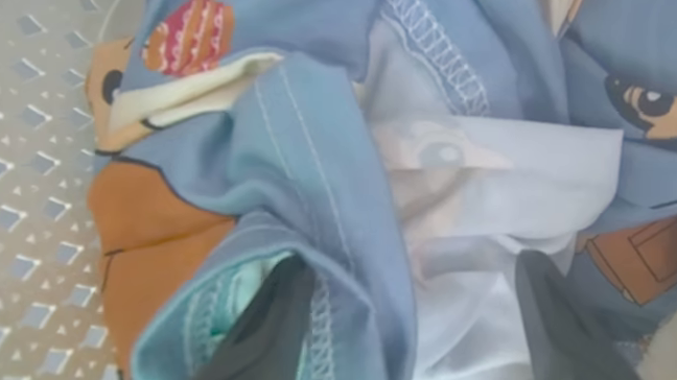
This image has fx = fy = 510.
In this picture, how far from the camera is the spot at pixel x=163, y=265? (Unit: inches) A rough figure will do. The spot at pixel x=163, y=265 sits about 4 in away.
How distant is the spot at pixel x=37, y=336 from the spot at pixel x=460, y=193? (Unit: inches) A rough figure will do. Roughly 4 in.
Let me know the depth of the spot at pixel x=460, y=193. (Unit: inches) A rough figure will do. I'd estimate 4 in.
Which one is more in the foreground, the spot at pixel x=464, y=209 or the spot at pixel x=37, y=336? The spot at pixel x=464, y=209 is in front.
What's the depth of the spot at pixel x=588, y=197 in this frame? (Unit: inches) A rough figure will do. 4 in or so.
